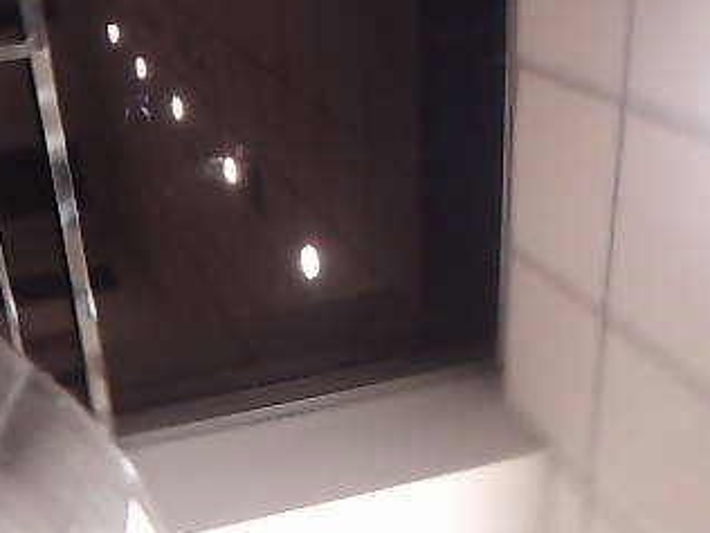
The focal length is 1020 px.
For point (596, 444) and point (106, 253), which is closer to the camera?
point (596, 444)

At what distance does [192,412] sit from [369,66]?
1.305 metres

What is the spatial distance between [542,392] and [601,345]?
1.262ft

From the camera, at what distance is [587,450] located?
2934 mm

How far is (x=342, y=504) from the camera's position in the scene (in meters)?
3.097

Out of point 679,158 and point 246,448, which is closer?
point 679,158

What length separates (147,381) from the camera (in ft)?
11.240

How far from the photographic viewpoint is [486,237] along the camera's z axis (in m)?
3.447

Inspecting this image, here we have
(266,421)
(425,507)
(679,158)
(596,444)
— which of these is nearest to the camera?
(679,158)

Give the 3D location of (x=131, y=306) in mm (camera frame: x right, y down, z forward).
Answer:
(-733, 132, 3304)

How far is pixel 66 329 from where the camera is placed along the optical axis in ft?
10.788

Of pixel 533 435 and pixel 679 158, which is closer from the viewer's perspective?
pixel 679 158

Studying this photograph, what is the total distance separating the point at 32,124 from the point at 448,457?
5.377 feet

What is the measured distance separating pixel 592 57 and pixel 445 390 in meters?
1.329

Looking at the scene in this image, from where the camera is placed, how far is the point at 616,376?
2.759 m

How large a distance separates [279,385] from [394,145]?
0.920 metres

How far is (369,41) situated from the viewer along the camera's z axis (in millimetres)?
3188

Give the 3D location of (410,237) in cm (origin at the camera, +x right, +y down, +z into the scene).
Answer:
(18.4, -9.7, 346.6)

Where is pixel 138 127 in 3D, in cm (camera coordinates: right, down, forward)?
(-65.7, -42.2, 308.0)

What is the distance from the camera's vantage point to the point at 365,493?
3128 mm

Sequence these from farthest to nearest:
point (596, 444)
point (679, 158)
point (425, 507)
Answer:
point (425, 507)
point (596, 444)
point (679, 158)

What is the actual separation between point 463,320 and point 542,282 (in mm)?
591

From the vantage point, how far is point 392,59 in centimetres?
322.4
